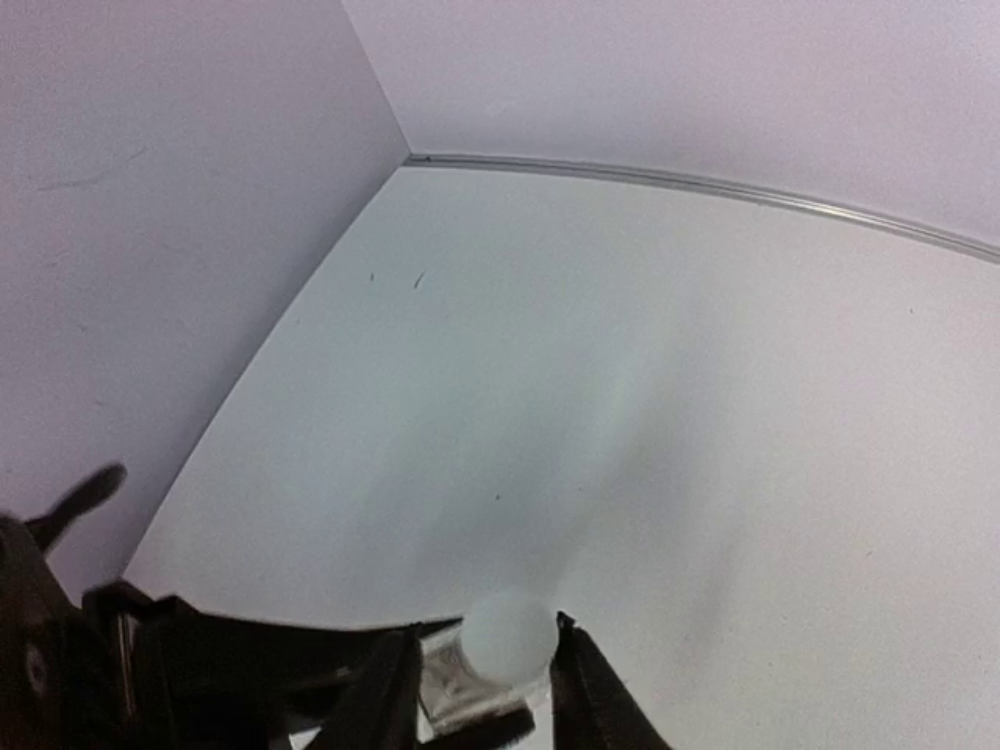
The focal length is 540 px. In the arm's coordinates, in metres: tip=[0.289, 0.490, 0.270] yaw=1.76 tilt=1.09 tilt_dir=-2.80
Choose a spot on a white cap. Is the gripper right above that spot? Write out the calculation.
White cap: pixel (508, 636)
Where the gripper would land: (510, 649)
Offset right in the picture ≈ 0.000 m
Offset up in the picture ≈ 0.003 m
Picture right, in the arm's axes = (cos(yaw), sin(yaw)) = (cos(1.76), sin(1.76)) = (-0.188, 0.982)
Picture up, in the arm's axes = (-sin(yaw), cos(yaw)) = (-0.982, -0.188)
Move = offset right × picture right + offset up × picture up = 0.000 × (-0.188, 0.982) + 0.003 × (-0.982, -0.188) = (-0.003, -0.001) m
New position = tip + move = (0.289, 0.490) + (-0.003, -0.001) = (0.286, 0.489) m
Length of the move = √((-0.003)² + (-0.001)²) = 0.003 m
Lined up (within 0.02 m)? 0.003 < 0.02, so yes
